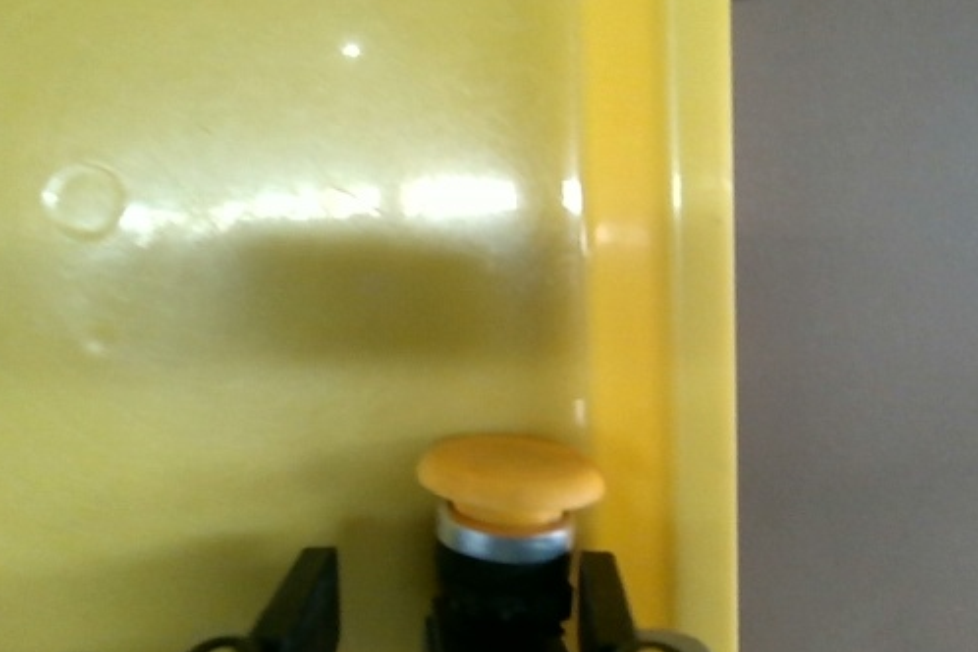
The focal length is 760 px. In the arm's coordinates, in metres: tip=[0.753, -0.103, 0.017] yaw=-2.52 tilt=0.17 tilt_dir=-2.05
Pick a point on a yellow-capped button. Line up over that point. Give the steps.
Yellow-capped button: at (503, 521)
Where the gripper would land: (461, 593)
Offset right in the image ≈ 0.008 m
Offset up in the image ≈ 0.019 m
Image right, in the arm's axes = (cos(yaw), sin(yaw)) = (cos(-2.52), sin(-2.52)) = (-0.813, -0.582)
Image up, in the arm's axes = (-sin(yaw), cos(yaw)) = (0.582, -0.813)
Move = offset right · image right + offset up · image up = 0.008 · (-0.813, -0.582) + 0.019 · (0.582, -0.813) = (0.005, -0.020) m
Goal = tip + move = (0.753, -0.103) + (0.005, -0.020) = (0.758, -0.123) m
Length of the move = √(0.005² + (-0.020)²) = 0.021 m
Lined up before the move (within 0.02 m)? 0.021 ≥ 0.02, so no
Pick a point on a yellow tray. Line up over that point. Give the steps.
Yellow tray: at (271, 79)
Where the gripper would land: (461, 593)
Offset right in the image ≈ -0.038 m
Offset up in the image ≈ 0.112 m
Image right, in the arm's axes = (cos(yaw), sin(yaw)) = (cos(-2.52), sin(-2.52)) = (-0.813, -0.582)
Image up, in the arm's axes = (-sin(yaw), cos(yaw)) = (0.582, -0.813)
Move = offset right · image right + offset up · image up = -0.038 · (-0.813, -0.582) + 0.112 · (0.582, -0.813) = (0.096, -0.069) m
Goal = tip + move = (0.753, -0.103) + (0.096, -0.069) = (0.849, -0.172) m
Length of the move = √(0.096² + (-0.069)²) = 0.118 m
Lined up before the move (within 0.02 m)? 0.118 ≥ 0.02, so no
